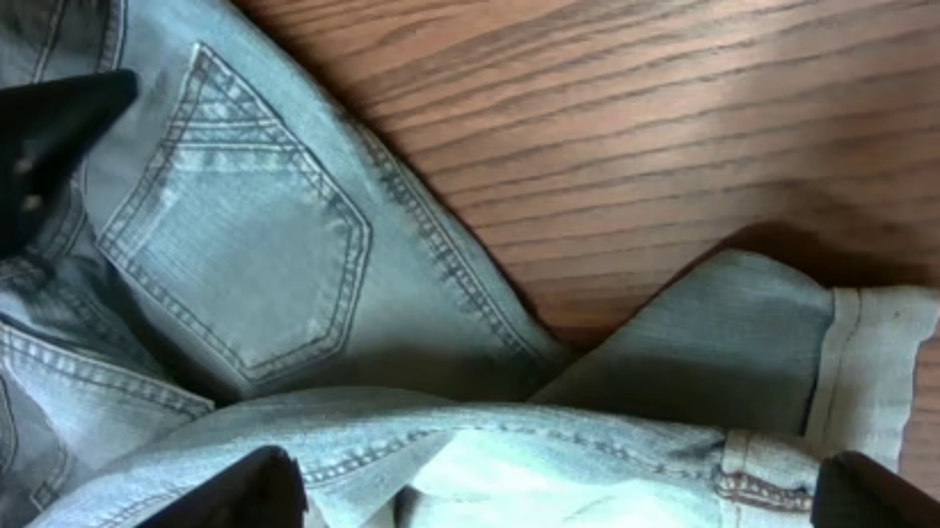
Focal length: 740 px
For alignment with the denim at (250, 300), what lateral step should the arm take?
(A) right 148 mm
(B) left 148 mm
B
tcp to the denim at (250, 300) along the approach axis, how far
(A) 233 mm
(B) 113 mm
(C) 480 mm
A
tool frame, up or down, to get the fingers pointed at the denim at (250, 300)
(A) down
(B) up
A
